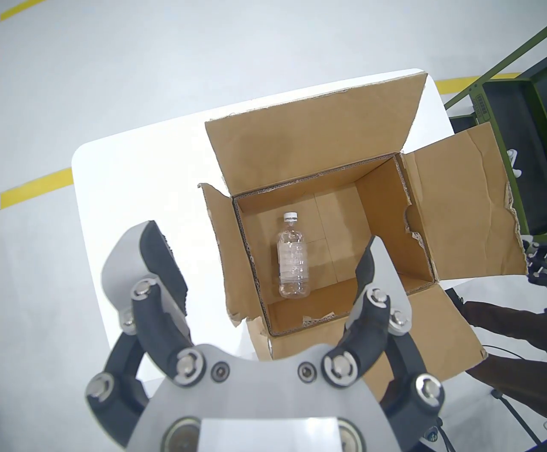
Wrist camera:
Tell me how wide the bottle is.
=> Approximately 2.5 in
Quick question, how long is the bottle?
=> Approximately 7.3 in
How far off is the bottle from whoever took this picture?
=> Approximately 17.0 in
The box located at (x=385, y=206) is how far from the bottle located at (x=292, y=260)?
=> Approximately 8.8 in
